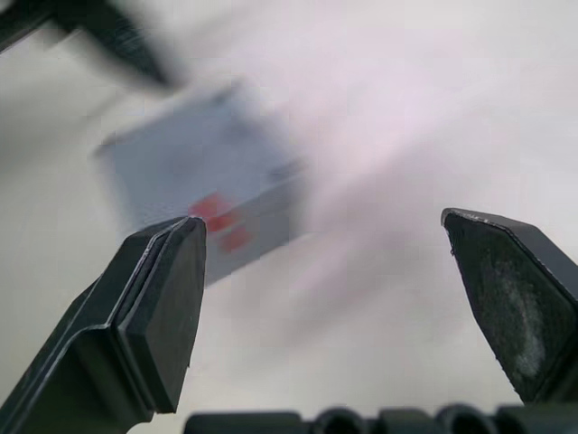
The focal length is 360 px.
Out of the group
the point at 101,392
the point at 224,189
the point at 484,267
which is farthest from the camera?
the point at 224,189

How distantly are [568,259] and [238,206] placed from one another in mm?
120

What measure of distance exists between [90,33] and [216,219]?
0.129m

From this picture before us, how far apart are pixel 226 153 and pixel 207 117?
26mm

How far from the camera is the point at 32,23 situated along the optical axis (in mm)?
185

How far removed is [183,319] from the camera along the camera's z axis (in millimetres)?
76

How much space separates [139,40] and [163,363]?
192 mm

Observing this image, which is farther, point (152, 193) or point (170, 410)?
point (152, 193)

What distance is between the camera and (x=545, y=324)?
0.206 feet

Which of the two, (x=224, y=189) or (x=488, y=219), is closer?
(x=488, y=219)

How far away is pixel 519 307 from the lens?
0.069 m

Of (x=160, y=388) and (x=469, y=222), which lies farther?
(x=469, y=222)

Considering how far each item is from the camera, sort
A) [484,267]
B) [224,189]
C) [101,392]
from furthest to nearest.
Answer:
[224,189], [484,267], [101,392]

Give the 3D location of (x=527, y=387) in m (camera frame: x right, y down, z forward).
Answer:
(0.046, 0.033, 0.067)

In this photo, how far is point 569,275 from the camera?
0.208 feet

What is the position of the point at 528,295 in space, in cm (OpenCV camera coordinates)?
(4.6, 1.6, 6.7)

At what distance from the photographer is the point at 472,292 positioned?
0.088 m

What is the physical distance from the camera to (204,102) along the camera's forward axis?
18.7 cm

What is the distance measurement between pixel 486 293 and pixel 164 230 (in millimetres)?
76

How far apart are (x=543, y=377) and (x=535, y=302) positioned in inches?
0.53

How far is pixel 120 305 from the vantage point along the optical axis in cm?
6.0

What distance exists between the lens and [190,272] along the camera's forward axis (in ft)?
0.272

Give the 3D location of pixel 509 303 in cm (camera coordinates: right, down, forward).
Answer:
(4.6, 1.9, 7.2)
